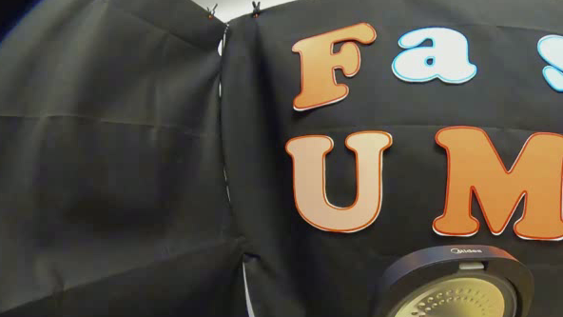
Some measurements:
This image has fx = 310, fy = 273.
Q1. Find the real distance, not the image one, between the spot at pixel (441, 135) and the spot at pixel (515, 280). Answer in cm. Number only.
A1. 54.5

Q2. In this picture, how far from the camera is the spot at pixel (220, 277), in cm? Number only.
A2. 89.9

Q3. Work out how far the spot at pixel (525, 274) is from the camera's viewpoint. Answer in cm. Number only.
A3. 23.9

Q4. Camera distance of the spot at pixel (529, 144), in cm? Number only.
A4. 58.8

Q5. Please tell me whether the spot at pixel (441, 135) or the spot at pixel (515, 280) is farther from the camera.
A5. spot at pixel (441, 135)

